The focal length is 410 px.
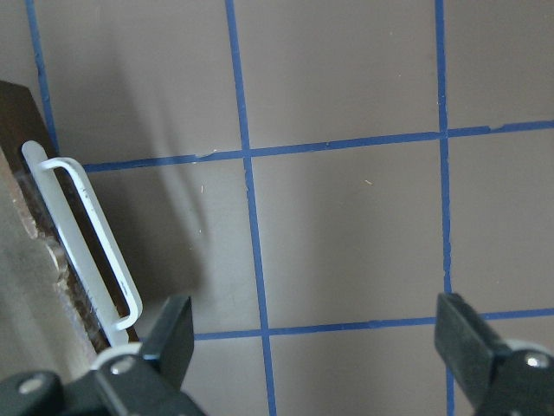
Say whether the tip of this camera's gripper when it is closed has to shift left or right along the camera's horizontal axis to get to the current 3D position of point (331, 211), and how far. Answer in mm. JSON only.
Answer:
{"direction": "right", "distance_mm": 48}

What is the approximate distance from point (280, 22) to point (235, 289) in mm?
327

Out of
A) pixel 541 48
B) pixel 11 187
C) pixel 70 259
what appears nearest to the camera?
pixel 11 187

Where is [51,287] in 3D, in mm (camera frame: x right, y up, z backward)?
(-228, -79, -397)

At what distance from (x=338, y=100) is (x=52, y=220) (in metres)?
0.324

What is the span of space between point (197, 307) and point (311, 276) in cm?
15.3

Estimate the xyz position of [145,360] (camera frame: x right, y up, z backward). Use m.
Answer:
(-0.036, -0.041, -0.107)

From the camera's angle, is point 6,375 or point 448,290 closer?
point 6,375

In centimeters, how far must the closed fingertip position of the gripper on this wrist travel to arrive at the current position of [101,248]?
30.3

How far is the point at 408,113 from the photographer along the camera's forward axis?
47.8 cm

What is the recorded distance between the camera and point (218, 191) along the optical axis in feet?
1.645

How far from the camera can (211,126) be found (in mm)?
489

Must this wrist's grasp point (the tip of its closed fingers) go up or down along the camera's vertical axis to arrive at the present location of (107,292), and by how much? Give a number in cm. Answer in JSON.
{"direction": "down", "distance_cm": 4.2}

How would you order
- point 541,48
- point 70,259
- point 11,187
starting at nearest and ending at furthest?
1. point 11,187
2. point 70,259
3. point 541,48

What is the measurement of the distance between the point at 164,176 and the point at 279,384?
0.311 metres

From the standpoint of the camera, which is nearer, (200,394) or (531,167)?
(531,167)

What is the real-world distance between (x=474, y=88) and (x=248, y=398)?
0.485 metres

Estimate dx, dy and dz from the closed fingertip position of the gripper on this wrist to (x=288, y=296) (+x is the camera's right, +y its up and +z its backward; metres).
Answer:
(-0.005, -0.077, -0.361)

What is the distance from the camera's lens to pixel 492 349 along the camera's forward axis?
0.357 ft

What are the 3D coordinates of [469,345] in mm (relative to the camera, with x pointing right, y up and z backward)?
(55, -41, -119)

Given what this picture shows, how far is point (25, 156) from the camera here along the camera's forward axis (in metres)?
0.334

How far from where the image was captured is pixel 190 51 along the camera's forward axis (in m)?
0.476

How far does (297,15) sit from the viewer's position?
0.465m

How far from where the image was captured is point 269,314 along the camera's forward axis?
0.525 m

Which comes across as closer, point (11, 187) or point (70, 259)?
point (11, 187)

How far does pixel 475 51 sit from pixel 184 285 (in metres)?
0.450

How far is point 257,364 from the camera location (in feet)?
1.761
